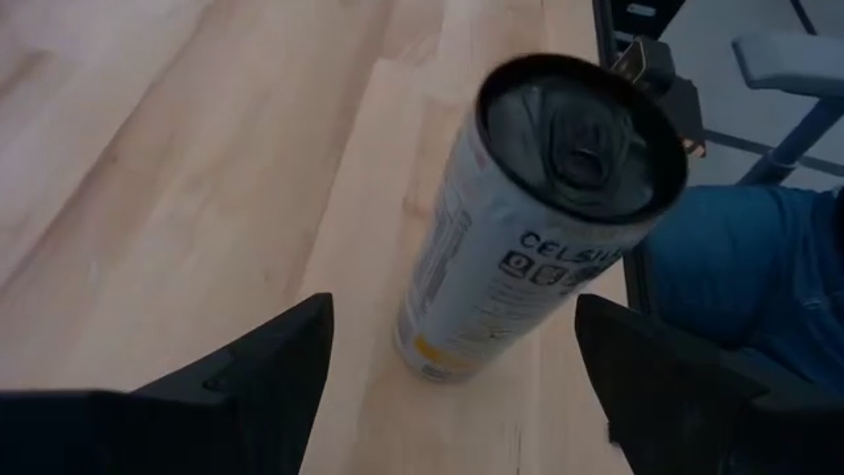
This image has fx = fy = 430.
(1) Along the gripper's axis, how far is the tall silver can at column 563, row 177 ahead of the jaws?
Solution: 12 millimetres
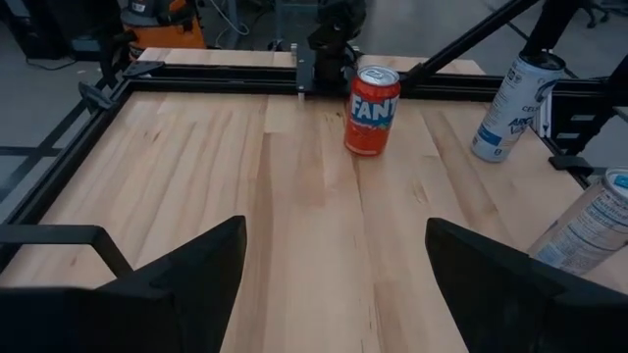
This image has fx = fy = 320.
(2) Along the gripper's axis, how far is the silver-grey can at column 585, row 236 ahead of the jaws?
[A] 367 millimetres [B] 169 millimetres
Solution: [B]
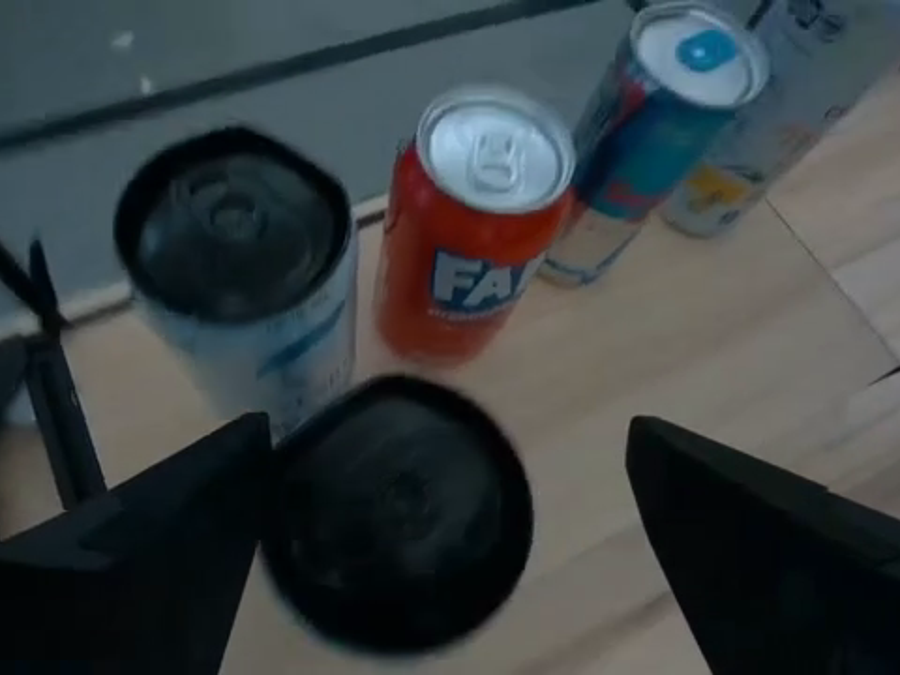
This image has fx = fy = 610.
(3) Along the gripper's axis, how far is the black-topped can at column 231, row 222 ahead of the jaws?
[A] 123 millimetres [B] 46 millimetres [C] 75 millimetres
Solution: [B]
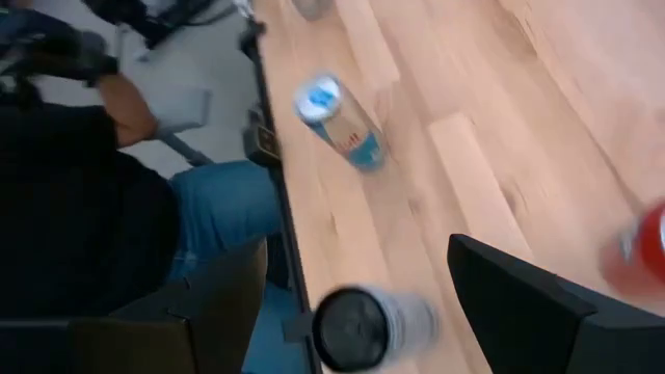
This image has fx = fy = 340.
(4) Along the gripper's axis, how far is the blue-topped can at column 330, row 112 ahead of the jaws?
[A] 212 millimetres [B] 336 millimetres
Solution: [A]
